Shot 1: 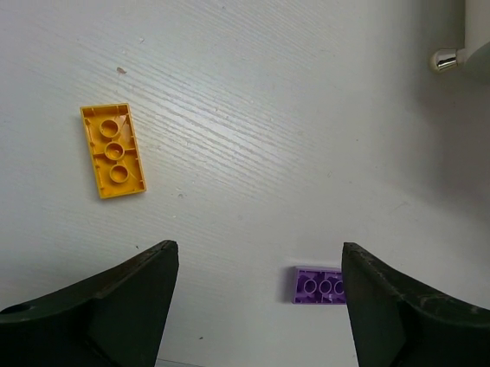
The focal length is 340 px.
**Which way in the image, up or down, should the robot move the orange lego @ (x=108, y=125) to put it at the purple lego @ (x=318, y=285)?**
down

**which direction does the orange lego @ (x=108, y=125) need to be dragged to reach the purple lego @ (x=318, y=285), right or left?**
right

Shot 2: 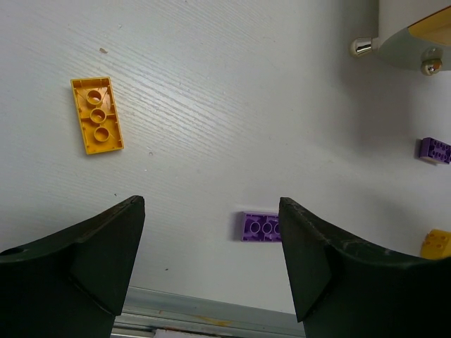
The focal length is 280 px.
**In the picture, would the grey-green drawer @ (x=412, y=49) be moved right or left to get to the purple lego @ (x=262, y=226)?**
left

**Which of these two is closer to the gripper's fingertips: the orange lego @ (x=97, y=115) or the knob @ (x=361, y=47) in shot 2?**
orange lego

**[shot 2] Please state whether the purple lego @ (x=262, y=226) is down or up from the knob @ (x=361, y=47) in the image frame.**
down

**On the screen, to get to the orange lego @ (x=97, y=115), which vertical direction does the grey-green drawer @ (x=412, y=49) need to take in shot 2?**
down

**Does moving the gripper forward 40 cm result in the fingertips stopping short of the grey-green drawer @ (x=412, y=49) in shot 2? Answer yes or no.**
no

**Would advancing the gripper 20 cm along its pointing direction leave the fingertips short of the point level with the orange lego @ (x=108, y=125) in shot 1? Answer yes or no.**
no

